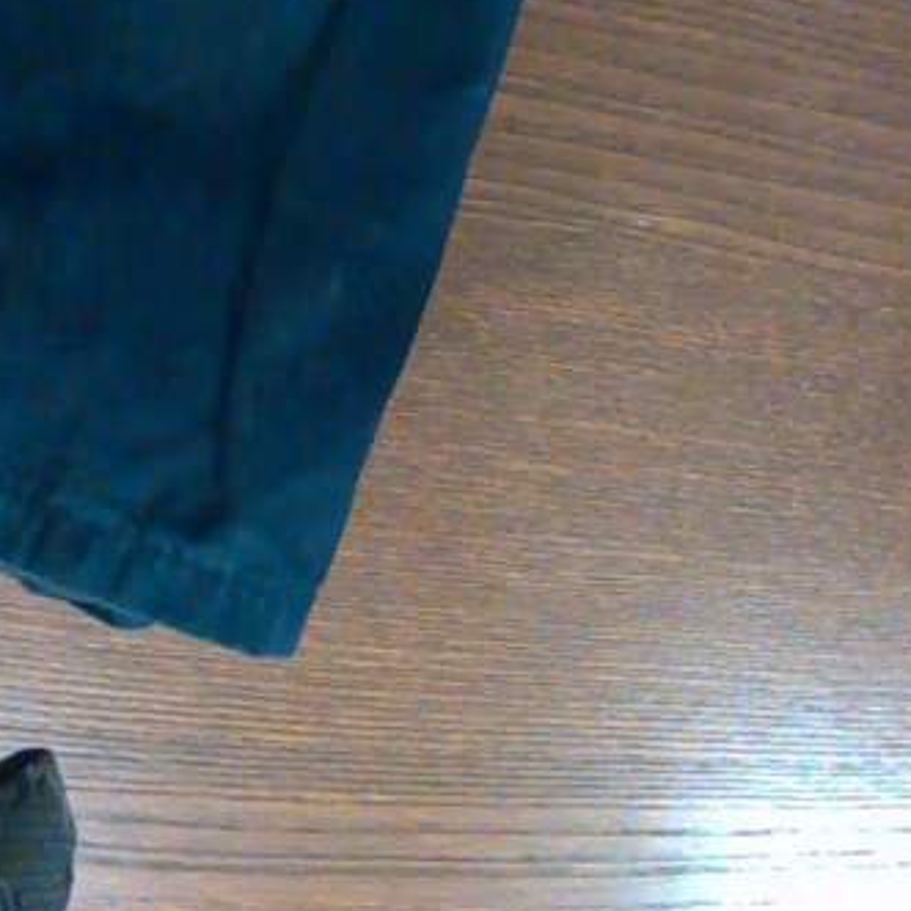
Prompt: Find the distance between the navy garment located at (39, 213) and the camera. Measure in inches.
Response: 5.2 inches

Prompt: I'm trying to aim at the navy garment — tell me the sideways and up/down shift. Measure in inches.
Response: left: 2.7 inches / up: 2.0 inches

